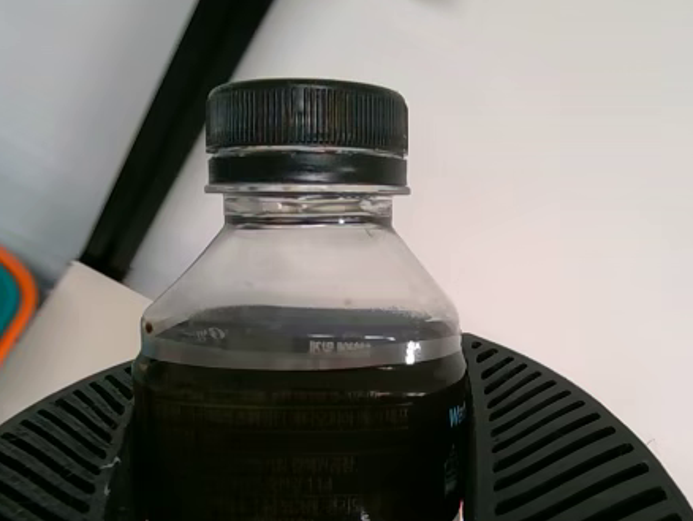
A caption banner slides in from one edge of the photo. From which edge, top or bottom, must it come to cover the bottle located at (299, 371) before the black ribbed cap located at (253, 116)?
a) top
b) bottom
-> b) bottom
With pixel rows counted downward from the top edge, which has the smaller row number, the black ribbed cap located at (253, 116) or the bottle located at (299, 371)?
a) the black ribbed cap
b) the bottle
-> a) the black ribbed cap
